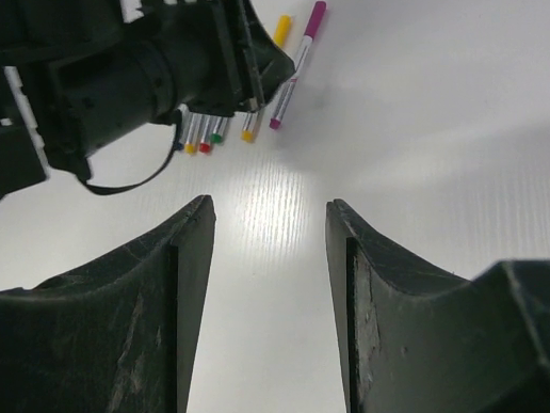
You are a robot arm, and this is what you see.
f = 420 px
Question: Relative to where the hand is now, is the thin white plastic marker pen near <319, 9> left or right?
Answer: Right.

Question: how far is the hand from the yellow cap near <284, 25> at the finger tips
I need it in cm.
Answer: 32.9 cm.

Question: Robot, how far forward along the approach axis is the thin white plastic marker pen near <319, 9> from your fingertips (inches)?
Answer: 11.9 in.

